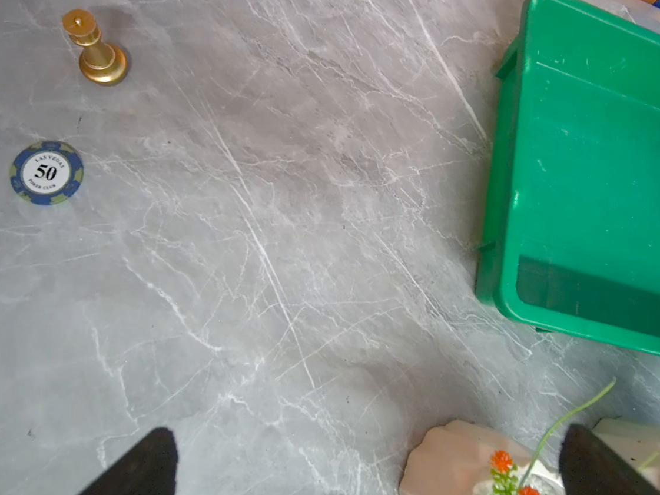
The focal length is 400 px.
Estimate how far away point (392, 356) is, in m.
0.285
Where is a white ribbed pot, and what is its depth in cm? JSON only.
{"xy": [448, 481], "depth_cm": 22.0}
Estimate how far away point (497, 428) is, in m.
0.292
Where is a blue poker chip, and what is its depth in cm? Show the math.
Position in the image: (47, 169)
Opposite edges: (46, 140), (46, 204)
Span in the image = 204 - 140 = 64 px
Real span ≈ 4.0 cm
Distance = focal length · real span / span in the image = 400 · 4.0 / 64 = 25.0 cm
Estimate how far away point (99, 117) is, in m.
0.274
